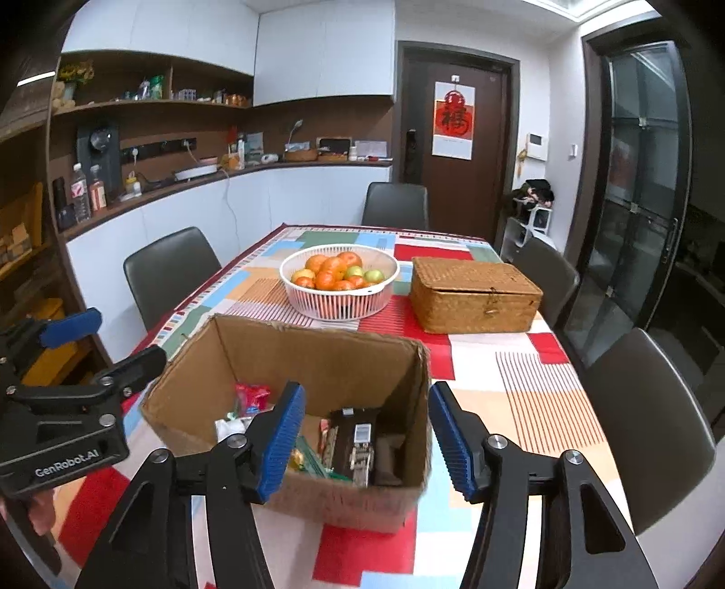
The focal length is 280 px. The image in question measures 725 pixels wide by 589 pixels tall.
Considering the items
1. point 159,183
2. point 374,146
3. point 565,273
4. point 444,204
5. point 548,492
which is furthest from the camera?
point 444,204

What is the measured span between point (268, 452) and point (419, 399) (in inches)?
7.26

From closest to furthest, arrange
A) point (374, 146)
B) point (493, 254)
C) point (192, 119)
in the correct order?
point (493, 254) < point (192, 119) < point (374, 146)

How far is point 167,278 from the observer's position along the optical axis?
0.747 meters

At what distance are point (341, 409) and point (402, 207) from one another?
147.9 cm

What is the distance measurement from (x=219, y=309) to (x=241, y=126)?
7.059ft

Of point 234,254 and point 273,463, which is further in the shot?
point 234,254

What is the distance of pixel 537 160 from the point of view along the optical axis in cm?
169.0

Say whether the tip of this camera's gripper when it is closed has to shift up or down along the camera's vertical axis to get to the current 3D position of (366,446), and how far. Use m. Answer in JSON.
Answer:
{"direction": "down", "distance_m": 0.100}

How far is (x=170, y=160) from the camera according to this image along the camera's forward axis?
48.16 inches

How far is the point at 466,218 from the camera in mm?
2247

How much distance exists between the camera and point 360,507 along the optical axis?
15.8 centimetres

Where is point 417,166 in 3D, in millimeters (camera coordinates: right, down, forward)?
(421, -1213, 2071)

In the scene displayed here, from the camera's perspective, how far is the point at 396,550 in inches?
8.01

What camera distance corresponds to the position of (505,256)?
2109 mm

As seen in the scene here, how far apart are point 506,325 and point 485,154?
2067mm

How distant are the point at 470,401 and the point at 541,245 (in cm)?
63.3

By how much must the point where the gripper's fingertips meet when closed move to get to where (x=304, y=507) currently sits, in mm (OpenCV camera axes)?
(-53, 127, 58)

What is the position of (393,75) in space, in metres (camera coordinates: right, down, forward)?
(0.177, -1.550, 1.335)

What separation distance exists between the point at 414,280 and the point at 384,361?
0.334 meters

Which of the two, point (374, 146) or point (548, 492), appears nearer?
point (548, 492)

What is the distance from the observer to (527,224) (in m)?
1.737

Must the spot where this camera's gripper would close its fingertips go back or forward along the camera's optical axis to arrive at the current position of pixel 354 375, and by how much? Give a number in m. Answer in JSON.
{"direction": "forward", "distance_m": 0.159}

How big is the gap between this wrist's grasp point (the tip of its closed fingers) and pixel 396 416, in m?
0.207

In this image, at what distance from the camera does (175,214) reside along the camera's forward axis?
100.8 cm

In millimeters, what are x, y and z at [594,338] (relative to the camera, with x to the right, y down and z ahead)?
(1397, 160, 1287)

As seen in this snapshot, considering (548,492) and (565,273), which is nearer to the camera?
(548,492)
